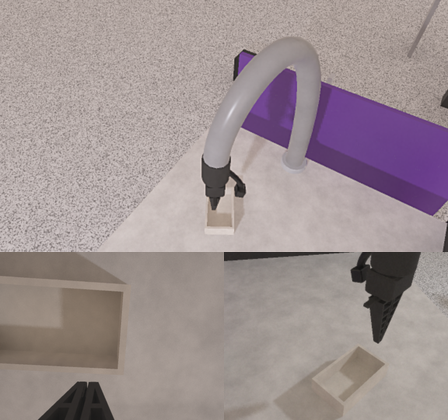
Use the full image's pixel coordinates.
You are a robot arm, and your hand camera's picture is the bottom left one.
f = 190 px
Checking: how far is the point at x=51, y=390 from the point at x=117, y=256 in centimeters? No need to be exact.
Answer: 17 centimeters.
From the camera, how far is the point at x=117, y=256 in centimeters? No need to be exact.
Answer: 19 centimeters.
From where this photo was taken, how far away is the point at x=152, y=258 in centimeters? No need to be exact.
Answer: 19 centimeters.
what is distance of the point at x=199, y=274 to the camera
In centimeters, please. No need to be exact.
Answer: 19 centimeters.
